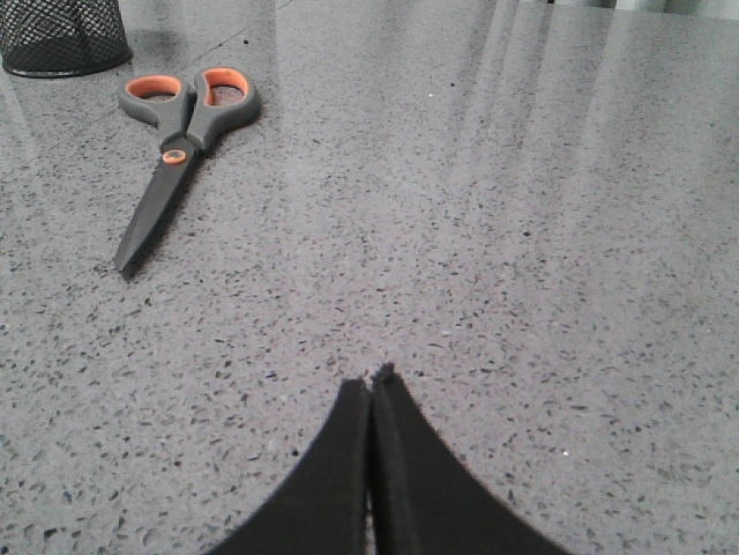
The horizontal and vertical correction to target the bin at [64, 35] is 19.3cm left and 8.0cm up.
Getting the fingertips onto the scissors at [176, 145] requires moving 9.6cm left, 2.8cm up and 18.7cm forward.
The along-axis distance from the fingertips to the bin at [64, 35] works out to 29.4cm.
